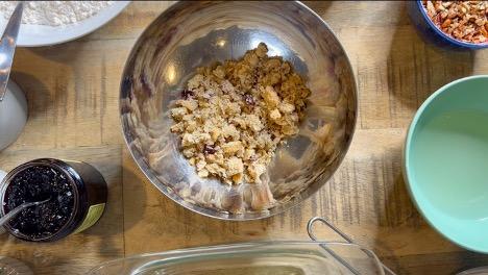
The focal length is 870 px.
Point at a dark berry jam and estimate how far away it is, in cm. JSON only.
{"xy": [40, 192], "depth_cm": 77.0}
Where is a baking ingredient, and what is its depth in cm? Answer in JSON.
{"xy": [239, 115], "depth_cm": 81.5}
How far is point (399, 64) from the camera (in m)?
0.846
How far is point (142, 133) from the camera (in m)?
0.795
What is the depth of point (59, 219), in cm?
76.6
